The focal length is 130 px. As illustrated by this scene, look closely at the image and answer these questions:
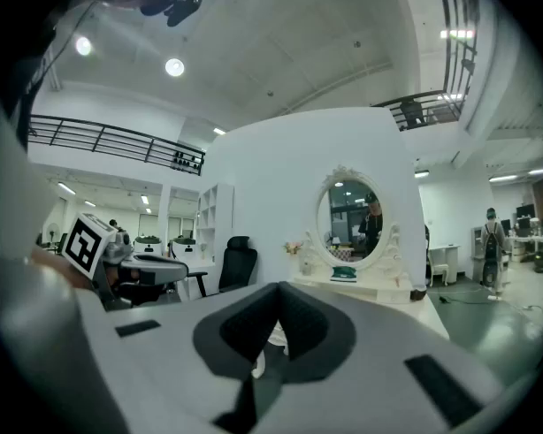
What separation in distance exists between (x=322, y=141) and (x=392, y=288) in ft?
3.809

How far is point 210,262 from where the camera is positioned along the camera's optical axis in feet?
5.741

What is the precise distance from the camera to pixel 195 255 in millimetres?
2293

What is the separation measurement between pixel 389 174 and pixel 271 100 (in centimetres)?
551.8

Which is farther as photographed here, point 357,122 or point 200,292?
point 200,292

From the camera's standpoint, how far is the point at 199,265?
62.20 inches

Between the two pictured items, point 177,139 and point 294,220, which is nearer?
point 294,220

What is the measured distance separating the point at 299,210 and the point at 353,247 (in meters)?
0.508

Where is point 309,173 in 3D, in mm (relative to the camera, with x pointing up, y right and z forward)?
(369, 318, 1079)

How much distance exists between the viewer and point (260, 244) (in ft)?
4.593

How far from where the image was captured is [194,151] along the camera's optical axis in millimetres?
4078

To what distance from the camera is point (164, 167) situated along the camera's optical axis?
10.126 ft

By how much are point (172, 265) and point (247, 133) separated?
2417mm

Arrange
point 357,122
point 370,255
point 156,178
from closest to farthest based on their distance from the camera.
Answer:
point 370,255 → point 357,122 → point 156,178

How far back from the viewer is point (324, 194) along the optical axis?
96.6cm

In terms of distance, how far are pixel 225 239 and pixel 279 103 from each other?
5.413 meters

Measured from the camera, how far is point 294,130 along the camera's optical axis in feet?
4.178

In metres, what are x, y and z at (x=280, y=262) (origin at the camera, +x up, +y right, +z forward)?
(-0.421, 0.084, 1.181)

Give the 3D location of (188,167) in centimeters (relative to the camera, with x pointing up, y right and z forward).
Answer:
(166.7, -280.5, 397.7)

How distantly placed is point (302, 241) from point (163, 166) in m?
4.225

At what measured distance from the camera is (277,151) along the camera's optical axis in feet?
4.629

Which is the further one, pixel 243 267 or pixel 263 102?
pixel 263 102

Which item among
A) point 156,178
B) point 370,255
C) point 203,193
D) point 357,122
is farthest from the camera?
point 156,178
